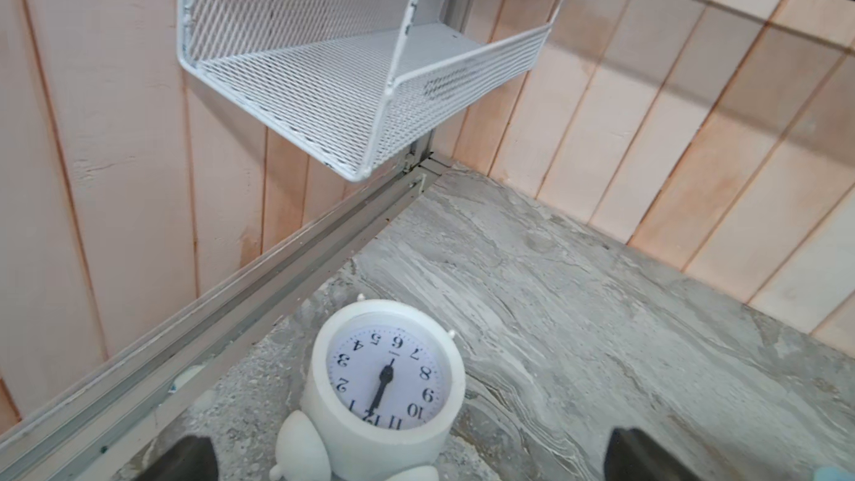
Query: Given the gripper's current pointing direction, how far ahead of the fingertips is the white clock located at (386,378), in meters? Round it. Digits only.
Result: 0.10
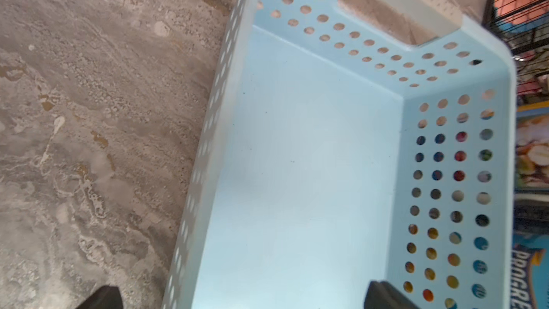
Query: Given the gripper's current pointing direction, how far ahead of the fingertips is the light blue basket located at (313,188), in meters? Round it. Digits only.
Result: 0.11
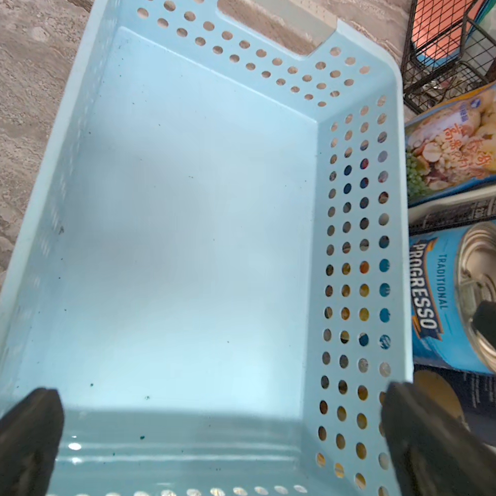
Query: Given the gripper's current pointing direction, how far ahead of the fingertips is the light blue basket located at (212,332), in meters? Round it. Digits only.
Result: 0.10
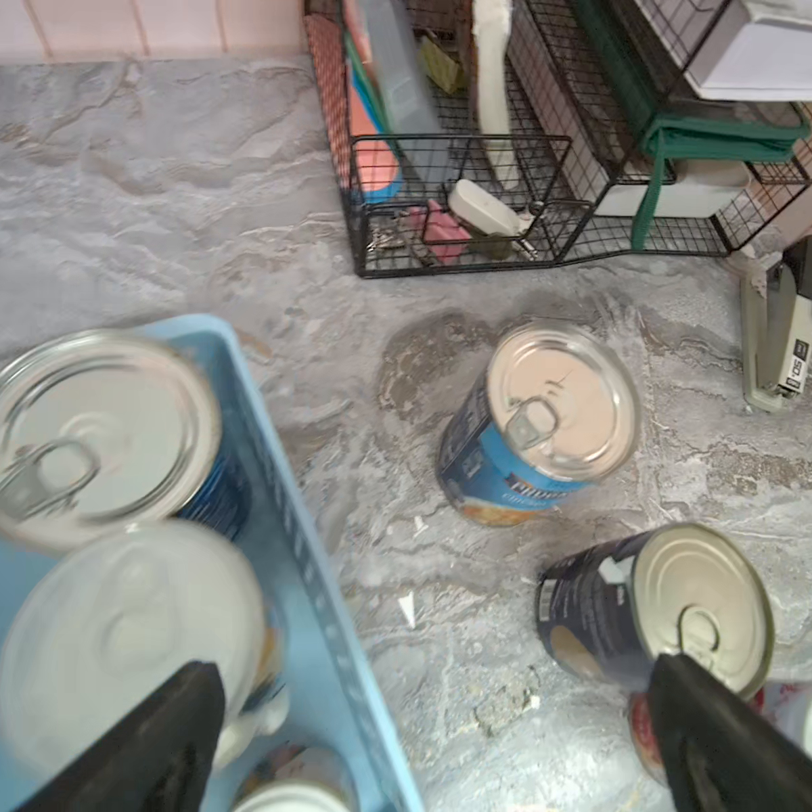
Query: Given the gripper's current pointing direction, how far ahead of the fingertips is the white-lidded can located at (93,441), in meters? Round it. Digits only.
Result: 0.09
